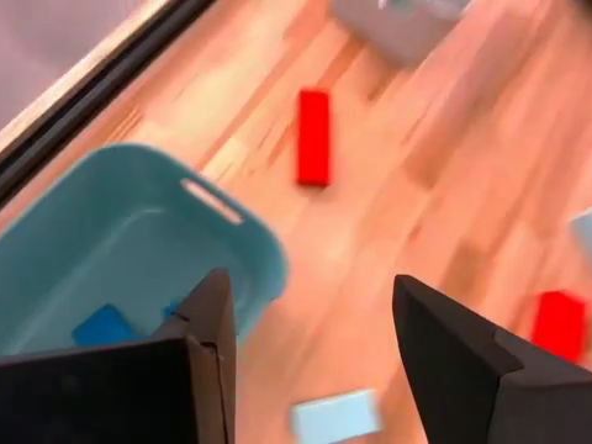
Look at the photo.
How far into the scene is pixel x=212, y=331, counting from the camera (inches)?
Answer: 3
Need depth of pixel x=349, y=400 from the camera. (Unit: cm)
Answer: 29
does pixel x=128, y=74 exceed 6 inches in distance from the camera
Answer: Yes.
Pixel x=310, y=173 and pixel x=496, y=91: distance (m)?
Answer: 0.24
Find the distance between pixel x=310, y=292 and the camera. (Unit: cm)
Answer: 33
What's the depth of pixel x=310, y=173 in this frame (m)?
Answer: 0.34
